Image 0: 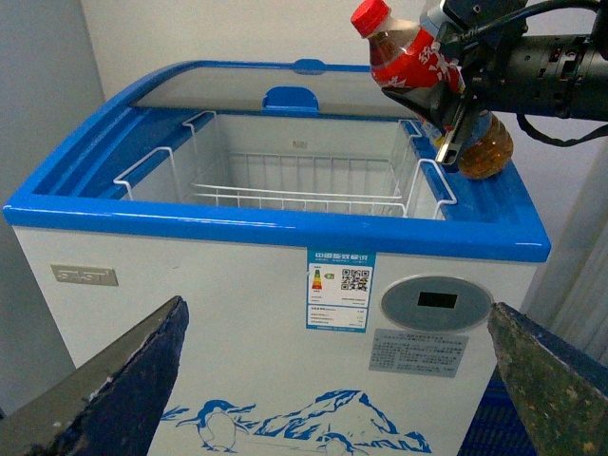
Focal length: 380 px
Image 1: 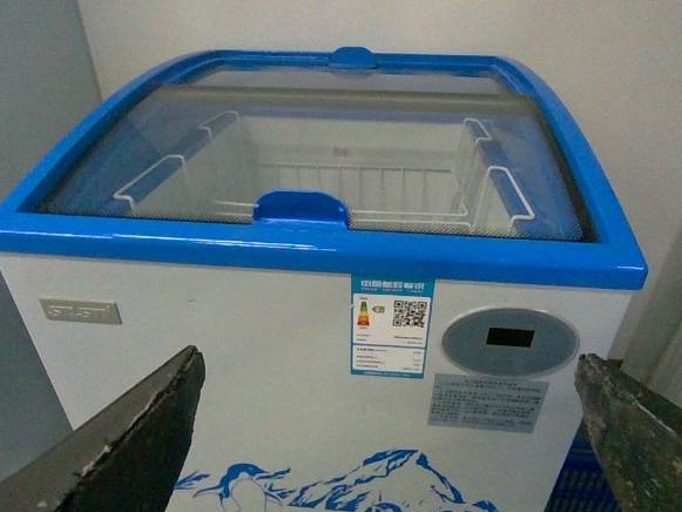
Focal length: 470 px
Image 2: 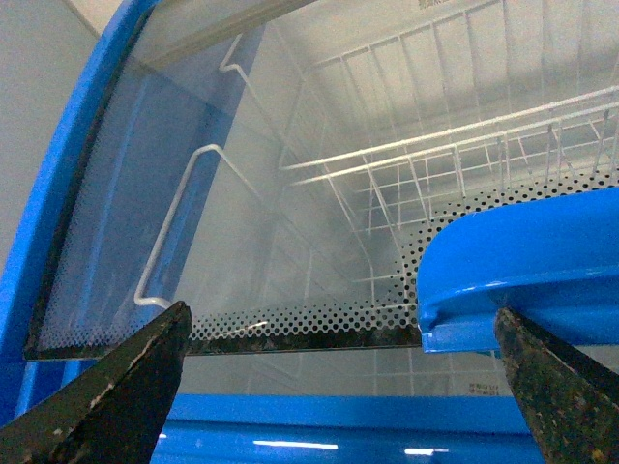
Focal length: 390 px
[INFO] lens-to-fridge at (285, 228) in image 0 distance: 342 millimeters
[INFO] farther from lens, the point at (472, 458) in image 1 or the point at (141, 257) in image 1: the point at (472, 458) in image 1
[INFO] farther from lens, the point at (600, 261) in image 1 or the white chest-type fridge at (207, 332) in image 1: the white chest-type fridge at (207, 332) in image 1
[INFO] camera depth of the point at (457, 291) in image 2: 96 millimeters
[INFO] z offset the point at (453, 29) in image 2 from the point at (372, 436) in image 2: 308 millimeters
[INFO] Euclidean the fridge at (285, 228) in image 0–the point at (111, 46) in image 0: 753 millimeters
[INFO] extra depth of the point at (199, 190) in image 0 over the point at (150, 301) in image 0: 283 millimeters
